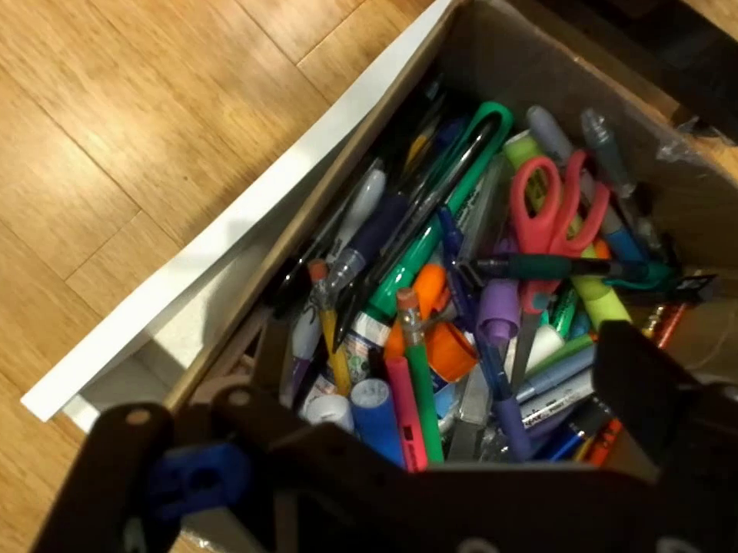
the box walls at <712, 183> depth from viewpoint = 24.0 cm.
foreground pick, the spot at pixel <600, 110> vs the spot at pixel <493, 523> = The spot at pixel <493, 523>.
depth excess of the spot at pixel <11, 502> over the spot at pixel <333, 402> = 46.8 cm.
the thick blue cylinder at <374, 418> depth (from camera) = 24.0 cm.
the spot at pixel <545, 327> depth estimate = 29.5 cm.
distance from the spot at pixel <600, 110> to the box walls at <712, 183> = 5.5 cm.
